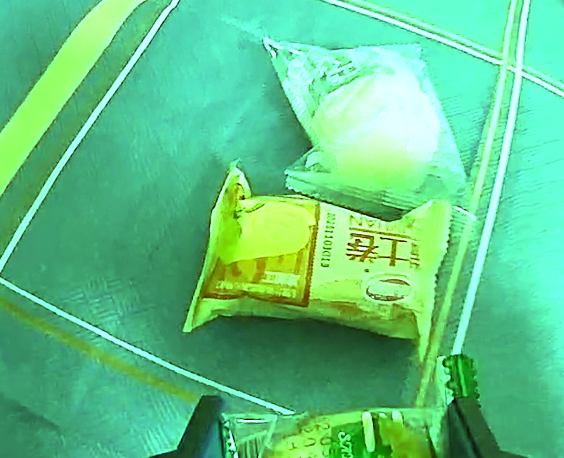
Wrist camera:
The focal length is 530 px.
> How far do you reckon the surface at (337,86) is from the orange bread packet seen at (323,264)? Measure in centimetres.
7.9
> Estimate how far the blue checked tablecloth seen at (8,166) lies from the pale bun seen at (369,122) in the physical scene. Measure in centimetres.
17.1
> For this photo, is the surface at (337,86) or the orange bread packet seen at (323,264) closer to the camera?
orange bread packet seen at (323,264)
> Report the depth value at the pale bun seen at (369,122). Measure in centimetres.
20.7
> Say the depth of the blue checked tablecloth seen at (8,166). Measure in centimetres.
23.3
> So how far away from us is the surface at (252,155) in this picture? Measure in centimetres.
24.4
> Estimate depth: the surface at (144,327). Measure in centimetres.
20.5
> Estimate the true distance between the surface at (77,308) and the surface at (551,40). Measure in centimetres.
31.9
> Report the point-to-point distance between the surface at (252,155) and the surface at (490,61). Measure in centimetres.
15.4
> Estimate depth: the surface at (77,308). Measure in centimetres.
20.6
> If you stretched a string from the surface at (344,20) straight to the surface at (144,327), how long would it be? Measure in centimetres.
20.1
